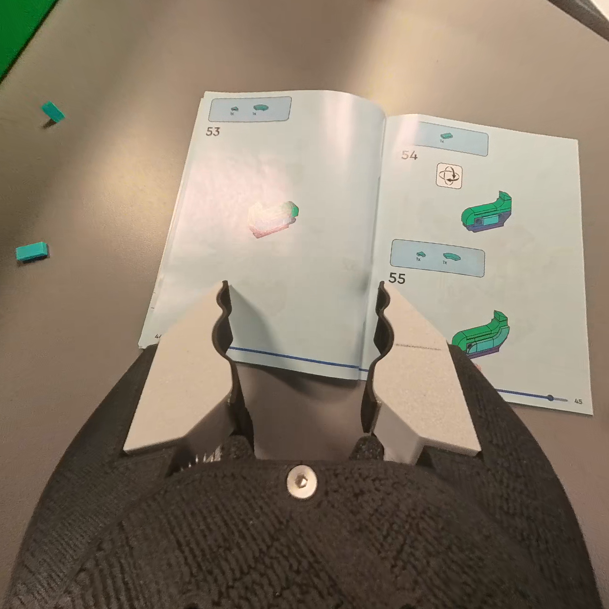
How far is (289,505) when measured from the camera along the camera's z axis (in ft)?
0.154

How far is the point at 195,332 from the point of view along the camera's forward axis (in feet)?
0.311

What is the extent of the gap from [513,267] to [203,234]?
18.5cm

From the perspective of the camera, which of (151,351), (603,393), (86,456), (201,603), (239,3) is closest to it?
(201,603)

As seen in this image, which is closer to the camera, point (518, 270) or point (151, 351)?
point (151, 351)

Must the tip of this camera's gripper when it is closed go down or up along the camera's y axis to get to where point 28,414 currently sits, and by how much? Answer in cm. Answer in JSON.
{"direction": "down", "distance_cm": 7.5}

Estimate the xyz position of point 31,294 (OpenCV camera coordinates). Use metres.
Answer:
(-0.164, -0.006, 0.154)

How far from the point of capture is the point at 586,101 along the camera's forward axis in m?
0.172

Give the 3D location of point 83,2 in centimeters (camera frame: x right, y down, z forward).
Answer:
(-16.6, -22.6, 19.1)

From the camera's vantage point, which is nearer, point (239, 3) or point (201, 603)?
point (201, 603)

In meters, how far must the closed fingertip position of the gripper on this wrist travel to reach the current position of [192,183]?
0.097

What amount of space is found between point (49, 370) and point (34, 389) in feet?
0.040

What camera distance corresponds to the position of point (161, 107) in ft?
0.576

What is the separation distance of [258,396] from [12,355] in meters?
0.145

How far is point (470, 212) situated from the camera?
150mm

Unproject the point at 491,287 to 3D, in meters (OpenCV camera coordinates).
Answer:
(0.107, -0.010, 0.146)

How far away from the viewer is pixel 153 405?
6.9 cm

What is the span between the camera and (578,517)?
0.130 meters

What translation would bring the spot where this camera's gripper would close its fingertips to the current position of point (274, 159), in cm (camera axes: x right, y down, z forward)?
(-1.9, -7.9, 1.0)

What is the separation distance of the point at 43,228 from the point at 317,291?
0.581ft

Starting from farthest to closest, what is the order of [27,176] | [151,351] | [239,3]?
[239,3] → [27,176] → [151,351]

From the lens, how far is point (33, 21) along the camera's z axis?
182 millimetres

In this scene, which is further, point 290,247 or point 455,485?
point 290,247

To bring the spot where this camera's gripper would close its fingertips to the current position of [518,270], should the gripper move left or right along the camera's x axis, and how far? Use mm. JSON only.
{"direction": "right", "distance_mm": 125}

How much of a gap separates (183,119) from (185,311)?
0.435ft

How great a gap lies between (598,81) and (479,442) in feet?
0.883

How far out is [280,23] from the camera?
0.611ft
